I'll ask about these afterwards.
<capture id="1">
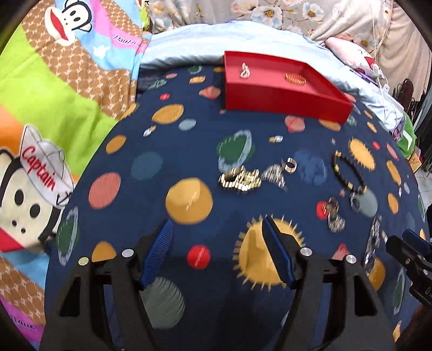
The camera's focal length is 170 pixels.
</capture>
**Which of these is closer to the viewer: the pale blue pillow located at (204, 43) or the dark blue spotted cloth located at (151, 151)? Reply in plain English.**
Looks like the dark blue spotted cloth.

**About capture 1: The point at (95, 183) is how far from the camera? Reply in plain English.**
17.0 cm or so.

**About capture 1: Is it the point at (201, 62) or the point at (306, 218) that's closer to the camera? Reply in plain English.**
It looks like the point at (306, 218) is nearer.

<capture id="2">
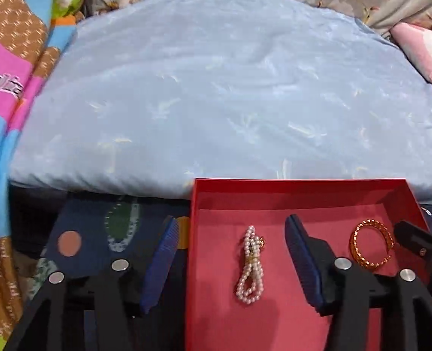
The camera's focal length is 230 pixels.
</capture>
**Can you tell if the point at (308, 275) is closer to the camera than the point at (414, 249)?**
Yes.

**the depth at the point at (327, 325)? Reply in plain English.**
The point at (327, 325) sits about 15.8 cm away.

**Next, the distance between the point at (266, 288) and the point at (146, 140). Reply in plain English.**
My estimate is 18.6 cm.

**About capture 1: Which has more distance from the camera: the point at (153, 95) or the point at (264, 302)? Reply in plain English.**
Probably the point at (153, 95).

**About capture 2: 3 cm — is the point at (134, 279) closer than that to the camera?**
No.

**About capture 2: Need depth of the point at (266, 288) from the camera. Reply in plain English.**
Around 18.2 cm.

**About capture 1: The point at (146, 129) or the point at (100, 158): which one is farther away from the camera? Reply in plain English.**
The point at (146, 129) is the more distant one.

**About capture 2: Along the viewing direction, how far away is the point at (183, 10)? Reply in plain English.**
Somewhere near 57.2 cm.

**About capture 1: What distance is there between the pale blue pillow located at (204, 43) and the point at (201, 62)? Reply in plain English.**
The distance is about 15.1 cm.

